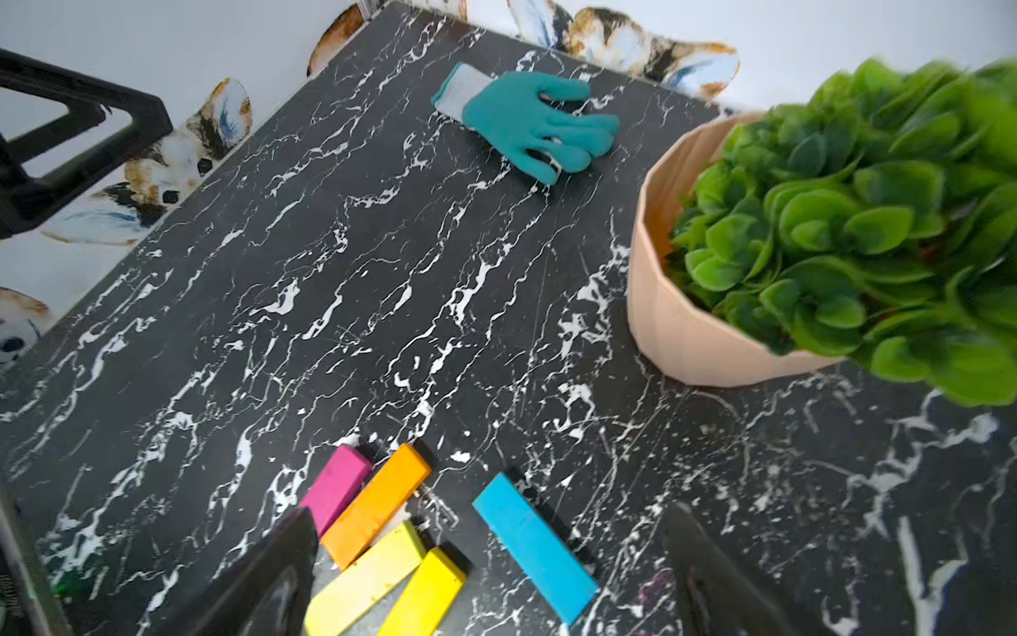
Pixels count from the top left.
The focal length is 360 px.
If you measured straight from the pink block located at 337,484 to the orange block located at 404,471 with a ruler, what would you get? [centimetres] Straight line: 5.4cm.
What would you say the width of the orange block located at 404,471 is? [centimetres] Probably around 2.8cm.
camera to the yellow block located at 386,564 distance pls
[centimetres] Around 24.7cm.
Depth estimate for the orange block located at 404,471, please. [centimetres] Approximately 26.7cm.
